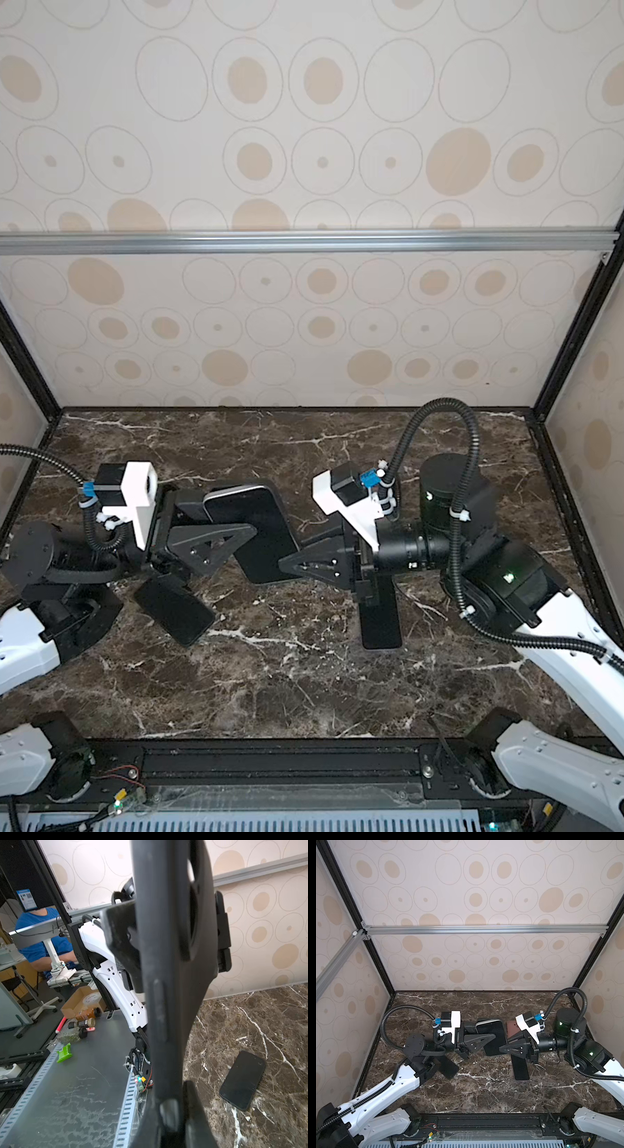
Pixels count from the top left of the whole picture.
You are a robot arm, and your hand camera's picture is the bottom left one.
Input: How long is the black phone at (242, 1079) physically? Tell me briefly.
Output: That's around 14.8 cm.
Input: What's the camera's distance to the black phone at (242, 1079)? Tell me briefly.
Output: Looks like 45.7 cm.
